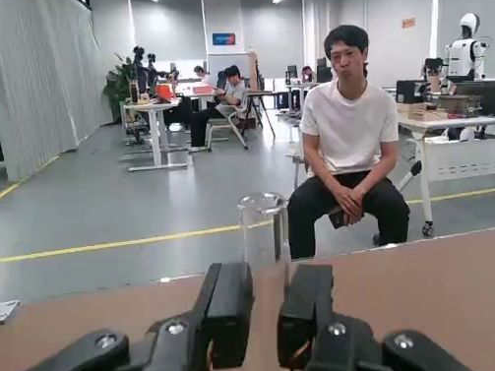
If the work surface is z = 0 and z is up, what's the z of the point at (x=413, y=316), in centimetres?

0.0

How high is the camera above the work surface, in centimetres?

35.5

